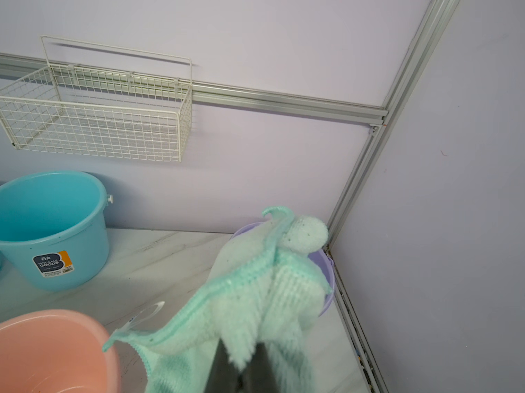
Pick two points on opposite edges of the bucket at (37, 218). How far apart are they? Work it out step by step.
Physical size ≈ 23.8 cm
Edge pixels: (39, 173), (39, 287)
Apparent size = 287 − 173 = 114 px
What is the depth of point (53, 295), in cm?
52.0
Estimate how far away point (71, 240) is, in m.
0.46
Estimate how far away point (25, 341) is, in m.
0.33
